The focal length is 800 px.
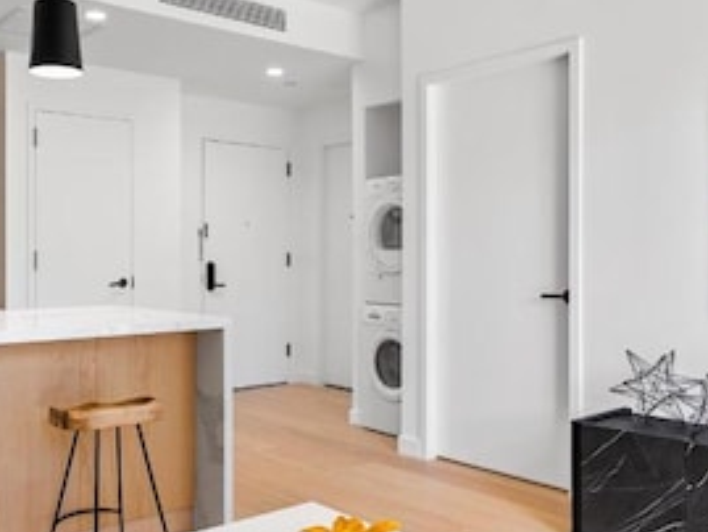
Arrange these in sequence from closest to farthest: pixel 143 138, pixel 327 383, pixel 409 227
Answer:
1. pixel 409 227
2. pixel 143 138
3. pixel 327 383

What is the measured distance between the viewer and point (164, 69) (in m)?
5.36

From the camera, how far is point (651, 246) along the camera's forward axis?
11.8ft

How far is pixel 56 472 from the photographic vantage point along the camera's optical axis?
296 cm

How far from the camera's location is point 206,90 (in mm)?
6069

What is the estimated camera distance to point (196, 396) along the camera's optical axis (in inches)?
133

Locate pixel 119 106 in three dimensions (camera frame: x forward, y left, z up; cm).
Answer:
(535, 163, 110)

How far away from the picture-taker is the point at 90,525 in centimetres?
306

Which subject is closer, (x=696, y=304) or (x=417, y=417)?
(x=696, y=304)

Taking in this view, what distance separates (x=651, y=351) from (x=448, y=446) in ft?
4.41

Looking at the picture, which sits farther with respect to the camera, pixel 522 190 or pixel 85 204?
pixel 85 204

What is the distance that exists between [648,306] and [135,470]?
7.57ft

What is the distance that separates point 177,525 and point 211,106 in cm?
388

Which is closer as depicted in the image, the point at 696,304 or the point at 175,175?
the point at 696,304

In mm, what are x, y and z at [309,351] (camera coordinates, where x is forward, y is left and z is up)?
(6937, 415, -741)

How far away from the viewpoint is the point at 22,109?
485 cm

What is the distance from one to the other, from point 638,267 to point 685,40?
3.22 ft

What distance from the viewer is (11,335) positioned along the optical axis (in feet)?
8.46

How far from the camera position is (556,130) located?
13.1ft

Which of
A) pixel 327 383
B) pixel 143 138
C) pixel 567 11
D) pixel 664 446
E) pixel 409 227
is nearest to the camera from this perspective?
pixel 664 446

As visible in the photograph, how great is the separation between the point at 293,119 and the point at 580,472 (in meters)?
4.44

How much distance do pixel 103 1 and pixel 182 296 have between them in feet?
9.29

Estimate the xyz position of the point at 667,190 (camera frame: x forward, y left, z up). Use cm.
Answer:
(355, -133, 33)
